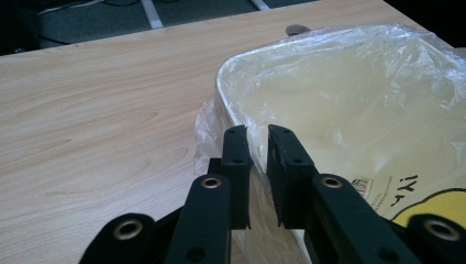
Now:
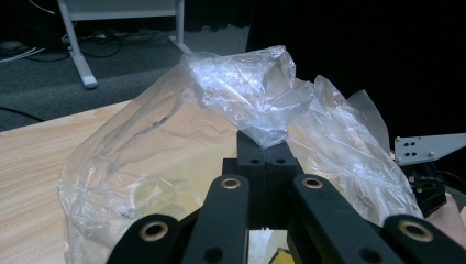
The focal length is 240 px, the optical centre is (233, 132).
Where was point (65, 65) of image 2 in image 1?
[136, 10]
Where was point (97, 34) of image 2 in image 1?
out of view
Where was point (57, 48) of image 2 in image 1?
out of view
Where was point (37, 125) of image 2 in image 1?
[110, 39]
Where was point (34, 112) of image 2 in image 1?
hidden
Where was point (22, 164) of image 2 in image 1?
[96, 74]
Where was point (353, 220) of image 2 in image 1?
on the gripper
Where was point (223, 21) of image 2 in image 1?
out of view
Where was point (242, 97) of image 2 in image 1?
out of view
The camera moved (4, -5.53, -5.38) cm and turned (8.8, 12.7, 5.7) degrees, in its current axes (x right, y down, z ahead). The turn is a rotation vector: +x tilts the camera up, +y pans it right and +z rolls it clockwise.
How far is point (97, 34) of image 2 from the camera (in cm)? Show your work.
Same point in image 1: out of view, so can't triangulate
Depth: about 183.9 cm
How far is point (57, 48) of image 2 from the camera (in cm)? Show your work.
Same point in image 1: out of view, so can't triangulate
Depth: about 161.3 cm
